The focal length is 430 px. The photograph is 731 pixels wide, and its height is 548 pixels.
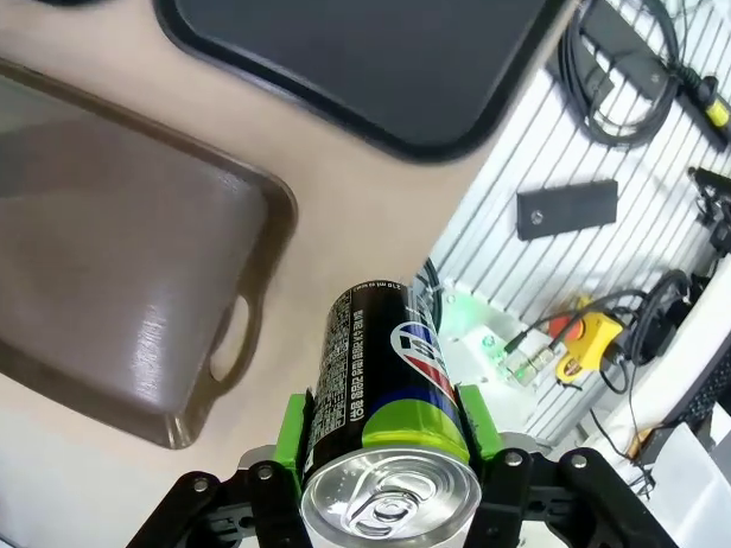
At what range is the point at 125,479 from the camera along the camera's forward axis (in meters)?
0.42

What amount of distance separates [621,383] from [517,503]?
0.71 m

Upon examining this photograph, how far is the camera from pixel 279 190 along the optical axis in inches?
11.15

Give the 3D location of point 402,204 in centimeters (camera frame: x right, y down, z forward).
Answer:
(2.8, -5.2, 32.1)

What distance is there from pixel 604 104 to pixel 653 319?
365 millimetres

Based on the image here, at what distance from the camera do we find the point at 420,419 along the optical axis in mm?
107

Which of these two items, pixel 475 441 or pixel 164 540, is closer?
pixel 164 540

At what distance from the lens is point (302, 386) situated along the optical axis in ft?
1.26

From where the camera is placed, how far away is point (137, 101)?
25.6 cm

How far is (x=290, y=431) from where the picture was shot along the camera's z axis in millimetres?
118

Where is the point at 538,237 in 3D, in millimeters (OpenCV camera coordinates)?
(214, -45, 504)

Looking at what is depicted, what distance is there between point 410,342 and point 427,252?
205 mm

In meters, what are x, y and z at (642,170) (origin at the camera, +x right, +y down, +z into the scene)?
(0.387, -0.147, 0.504)

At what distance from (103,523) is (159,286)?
1.468ft

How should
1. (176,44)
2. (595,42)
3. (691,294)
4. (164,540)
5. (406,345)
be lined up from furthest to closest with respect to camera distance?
(691,294) > (595,42) > (176,44) > (406,345) > (164,540)

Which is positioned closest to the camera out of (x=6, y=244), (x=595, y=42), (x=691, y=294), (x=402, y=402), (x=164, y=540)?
(x=164, y=540)

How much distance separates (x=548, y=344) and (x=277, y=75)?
0.47 m

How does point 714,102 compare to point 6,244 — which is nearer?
point 6,244

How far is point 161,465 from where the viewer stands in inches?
16.26

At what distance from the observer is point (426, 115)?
0.29 m

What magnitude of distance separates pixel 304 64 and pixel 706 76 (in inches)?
22.40

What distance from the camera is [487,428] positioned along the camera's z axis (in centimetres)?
11.7

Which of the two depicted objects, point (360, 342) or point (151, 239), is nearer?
point (360, 342)
